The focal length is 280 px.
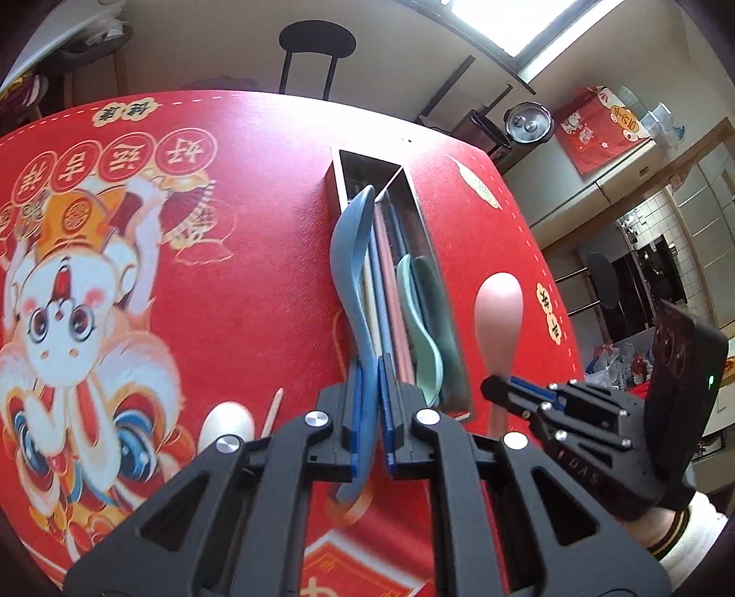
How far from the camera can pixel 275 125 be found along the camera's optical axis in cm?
29.9

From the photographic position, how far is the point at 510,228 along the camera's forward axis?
1.545ft

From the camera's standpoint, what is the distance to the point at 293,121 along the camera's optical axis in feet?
1.037

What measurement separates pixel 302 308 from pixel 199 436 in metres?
0.132

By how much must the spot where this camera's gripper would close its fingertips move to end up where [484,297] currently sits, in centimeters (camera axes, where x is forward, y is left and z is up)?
(4.8, -7.8, 3.3)

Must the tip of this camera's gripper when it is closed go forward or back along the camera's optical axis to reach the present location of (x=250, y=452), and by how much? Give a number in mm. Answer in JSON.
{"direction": "back", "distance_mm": 64}

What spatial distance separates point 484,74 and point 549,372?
140.8 centimetres

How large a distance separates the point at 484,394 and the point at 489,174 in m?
0.510

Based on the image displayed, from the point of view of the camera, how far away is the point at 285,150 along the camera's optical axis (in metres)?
0.290

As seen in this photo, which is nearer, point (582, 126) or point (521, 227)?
point (521, 227)

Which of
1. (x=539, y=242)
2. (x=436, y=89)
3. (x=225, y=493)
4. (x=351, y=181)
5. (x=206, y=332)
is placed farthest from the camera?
(x=539, y=242)

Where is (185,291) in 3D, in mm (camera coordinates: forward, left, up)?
(188, 142, 3)

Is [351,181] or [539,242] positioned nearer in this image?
[351,181]

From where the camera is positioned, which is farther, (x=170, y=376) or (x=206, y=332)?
(x=206, y=332)

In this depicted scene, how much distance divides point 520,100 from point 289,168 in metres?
1.656

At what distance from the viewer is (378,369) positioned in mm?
112

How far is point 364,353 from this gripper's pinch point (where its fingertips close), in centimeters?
2.2

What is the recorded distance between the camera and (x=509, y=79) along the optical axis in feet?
3.373

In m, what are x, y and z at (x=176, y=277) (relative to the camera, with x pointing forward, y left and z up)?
(0.188, 0.152, 0.014)

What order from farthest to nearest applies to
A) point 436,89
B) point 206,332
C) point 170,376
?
point 436,89 > point 206,332 > point 170,376

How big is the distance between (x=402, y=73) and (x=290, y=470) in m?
1.378

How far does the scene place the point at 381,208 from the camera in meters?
0.316

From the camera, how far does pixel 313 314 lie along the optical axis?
233 mm

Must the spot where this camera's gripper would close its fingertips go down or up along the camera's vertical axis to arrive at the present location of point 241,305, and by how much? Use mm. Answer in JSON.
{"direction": "up", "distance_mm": 27}

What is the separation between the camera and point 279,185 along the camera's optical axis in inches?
10.54

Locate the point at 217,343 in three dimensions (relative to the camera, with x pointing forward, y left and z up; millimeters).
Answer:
(188, 111, -36)

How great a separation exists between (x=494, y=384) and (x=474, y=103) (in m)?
1.577
